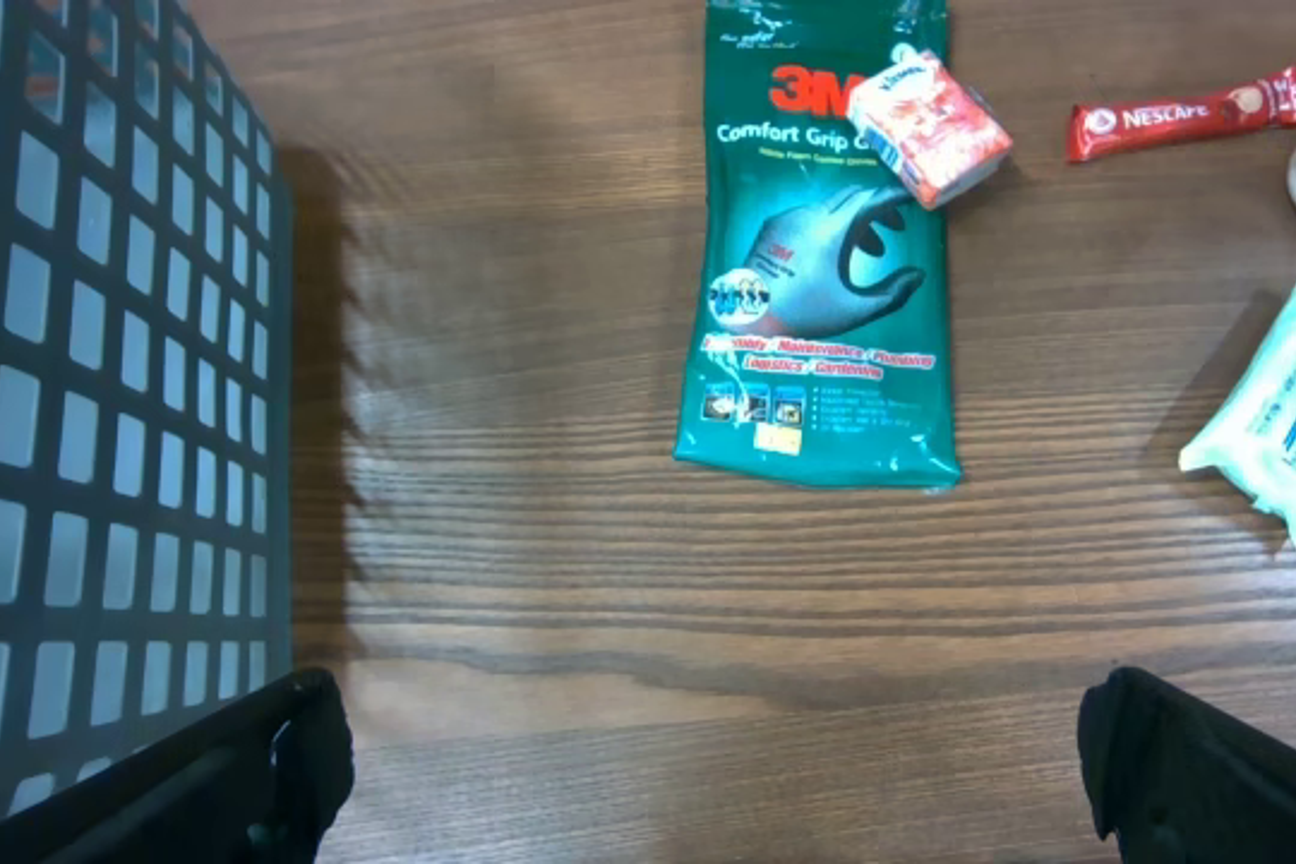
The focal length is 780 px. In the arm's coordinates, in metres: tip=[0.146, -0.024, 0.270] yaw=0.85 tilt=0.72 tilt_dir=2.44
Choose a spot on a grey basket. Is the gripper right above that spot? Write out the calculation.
Grey basket: pixel (126, 219)
Spot straight below the gripper: (733, 662)
Offset right in the image ≈ -0.207 m
Offset up in the image ≈ 0.145 m
Image right, in the arm's axes = (cos(yaw), sin(yaw)) = (cos(0.85), sin(0.85)) = (0.660, 0.751)
Image up, in the arm's axes = (-sin(yaw), cos(yaw)) = (-0.751, 0.660)
Move = offset right × image right + offset up × image up = -0.207 × (0.660, 0.751) + 0.145 × (-0.751, 0.660) = (-0.246, -0.060) m
New position = tip + move = (0.146, -0.024) + (-0.246, -0.060) = (-0.100, -0.084) m
Distance to move = √((-0.246)² + (-0.060)²) = 0.253 m
Lined up (within 0.02 m)? 0.253 ≥ 0.02, so no
